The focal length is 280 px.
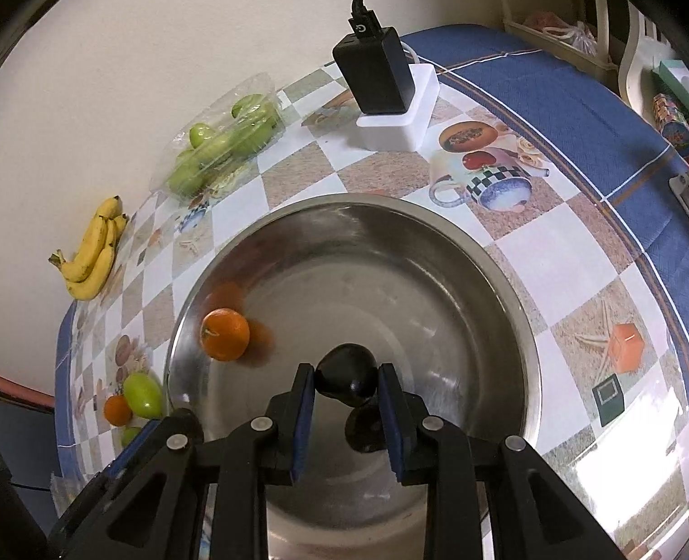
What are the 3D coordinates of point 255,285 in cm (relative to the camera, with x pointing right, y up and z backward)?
(-6.7, -0.4, -20.2)

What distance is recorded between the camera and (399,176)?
0.20 m

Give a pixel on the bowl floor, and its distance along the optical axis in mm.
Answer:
(434, 315), 150 mm

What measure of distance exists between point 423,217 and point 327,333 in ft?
0.30

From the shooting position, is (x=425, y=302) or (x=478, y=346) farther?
(x=425, y=302)

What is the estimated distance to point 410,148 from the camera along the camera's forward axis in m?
0.20

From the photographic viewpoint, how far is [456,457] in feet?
0.19

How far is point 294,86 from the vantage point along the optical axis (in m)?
0.34

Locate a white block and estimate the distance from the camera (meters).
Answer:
(399, 132), 0.191 meters

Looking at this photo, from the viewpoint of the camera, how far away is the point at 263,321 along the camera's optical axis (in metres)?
0.19

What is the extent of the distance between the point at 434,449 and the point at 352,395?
0.05 metres

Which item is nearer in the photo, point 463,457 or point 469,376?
point 463,457

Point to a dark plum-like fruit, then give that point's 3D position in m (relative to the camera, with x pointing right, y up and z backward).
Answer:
(347,381), at (0.001, -0.042, -0.111)

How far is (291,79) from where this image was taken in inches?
13.60

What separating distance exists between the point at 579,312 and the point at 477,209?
9.3cm

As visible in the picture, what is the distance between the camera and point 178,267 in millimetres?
263

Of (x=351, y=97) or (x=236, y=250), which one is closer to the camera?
(x=236, y=250)

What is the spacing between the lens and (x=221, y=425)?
17.3 centimetres

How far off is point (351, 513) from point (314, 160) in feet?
0.91

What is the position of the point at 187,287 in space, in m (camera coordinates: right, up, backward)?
(-0.154, -0.005, -0.244)
